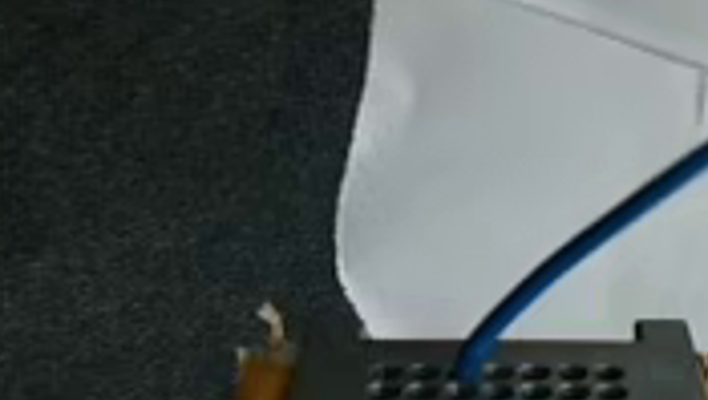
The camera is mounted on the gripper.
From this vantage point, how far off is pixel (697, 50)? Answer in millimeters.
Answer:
Somewhere near 453 millimeters.
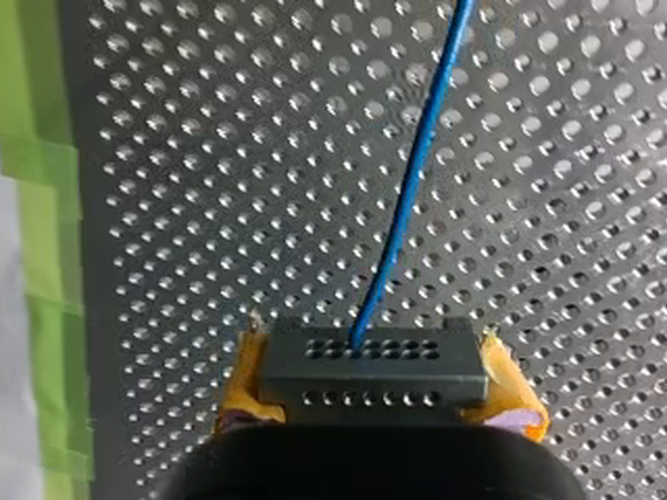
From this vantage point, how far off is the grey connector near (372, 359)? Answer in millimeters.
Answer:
Somewhere near 118 millimeters.
